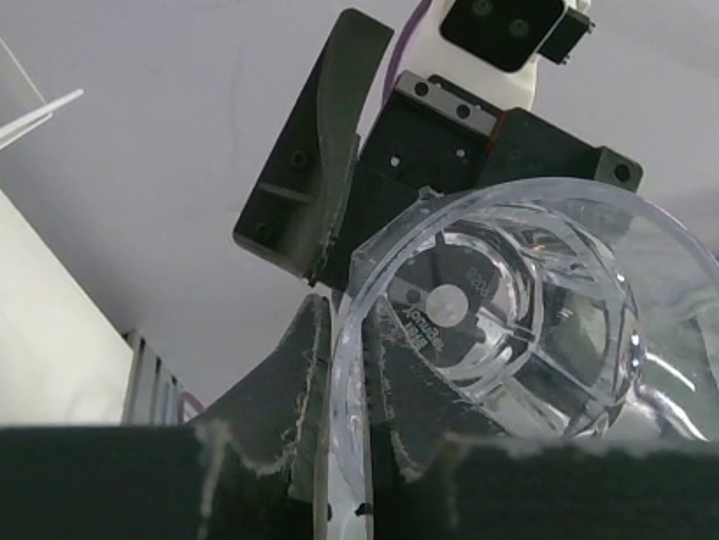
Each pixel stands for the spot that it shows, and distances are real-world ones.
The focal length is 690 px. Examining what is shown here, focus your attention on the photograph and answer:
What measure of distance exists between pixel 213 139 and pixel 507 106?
1.333ft

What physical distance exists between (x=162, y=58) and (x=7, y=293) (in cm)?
24.0

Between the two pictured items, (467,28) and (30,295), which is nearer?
(467,28)

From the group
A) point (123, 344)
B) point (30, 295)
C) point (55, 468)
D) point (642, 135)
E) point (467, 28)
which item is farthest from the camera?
point (642, 135)

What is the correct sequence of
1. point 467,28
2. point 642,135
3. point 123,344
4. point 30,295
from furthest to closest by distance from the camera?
point 642,135, point 123,344, point 30,295, point 467,28

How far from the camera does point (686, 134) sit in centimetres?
73.8

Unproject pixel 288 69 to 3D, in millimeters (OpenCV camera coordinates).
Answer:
(-66, -186, 627)

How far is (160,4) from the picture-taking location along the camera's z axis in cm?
58.1

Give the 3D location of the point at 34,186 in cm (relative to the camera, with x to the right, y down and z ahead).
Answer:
(-30.5, -7.8, 63.5)

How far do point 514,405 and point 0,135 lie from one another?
277 millimetres

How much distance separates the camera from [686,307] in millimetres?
142

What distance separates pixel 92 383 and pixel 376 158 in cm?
39.9

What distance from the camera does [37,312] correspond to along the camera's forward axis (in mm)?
554

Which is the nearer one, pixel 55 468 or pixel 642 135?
pixel 55 468

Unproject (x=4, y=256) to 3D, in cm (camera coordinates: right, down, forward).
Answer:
(-28.5, -1.1, 54.7)

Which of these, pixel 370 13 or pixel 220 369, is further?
pixel 220 369

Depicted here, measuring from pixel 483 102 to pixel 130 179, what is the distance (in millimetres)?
450

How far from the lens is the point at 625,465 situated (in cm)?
3.4

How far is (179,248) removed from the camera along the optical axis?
2.283ft

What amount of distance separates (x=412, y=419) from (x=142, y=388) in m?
0.638

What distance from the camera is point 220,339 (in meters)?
0.758

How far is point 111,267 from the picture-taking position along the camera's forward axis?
692mm

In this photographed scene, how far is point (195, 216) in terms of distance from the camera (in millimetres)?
682
